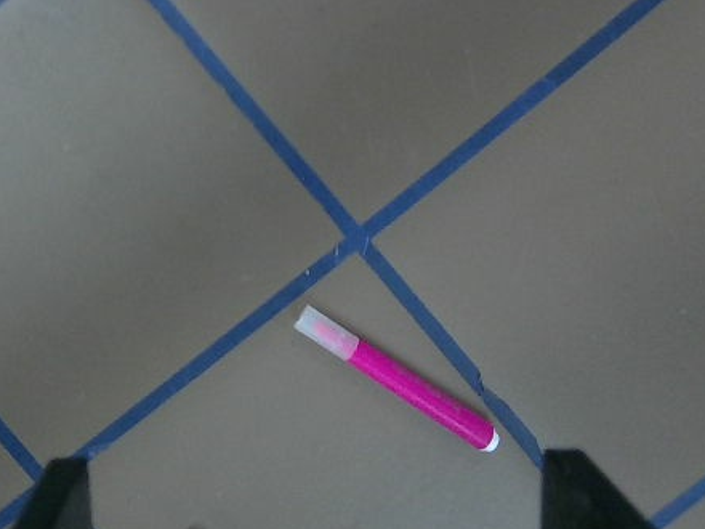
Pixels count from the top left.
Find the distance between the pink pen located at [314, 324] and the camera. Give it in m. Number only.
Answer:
0.425
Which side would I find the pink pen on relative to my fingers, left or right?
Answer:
right
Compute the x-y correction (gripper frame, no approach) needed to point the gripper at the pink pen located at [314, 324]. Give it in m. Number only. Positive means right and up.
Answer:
[0.021, -0.040]
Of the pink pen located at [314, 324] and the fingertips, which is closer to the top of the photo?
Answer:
the pink pen located at [314, 324]
